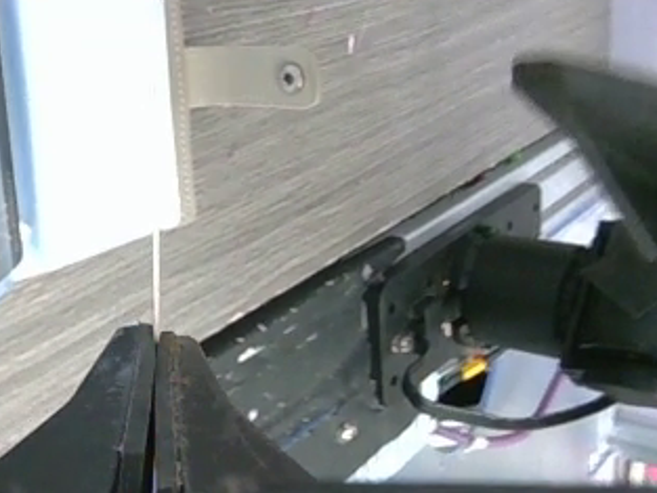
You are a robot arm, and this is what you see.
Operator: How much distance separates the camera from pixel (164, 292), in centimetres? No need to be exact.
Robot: 33 centimetres
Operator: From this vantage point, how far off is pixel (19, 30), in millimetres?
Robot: 249 millimetres
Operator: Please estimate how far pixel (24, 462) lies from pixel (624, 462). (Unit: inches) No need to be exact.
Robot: 35 inches
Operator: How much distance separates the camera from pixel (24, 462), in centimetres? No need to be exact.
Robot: 9 centimetres
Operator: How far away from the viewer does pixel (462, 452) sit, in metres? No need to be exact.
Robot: 0.58 metres
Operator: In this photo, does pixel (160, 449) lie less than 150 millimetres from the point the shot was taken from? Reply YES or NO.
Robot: YES
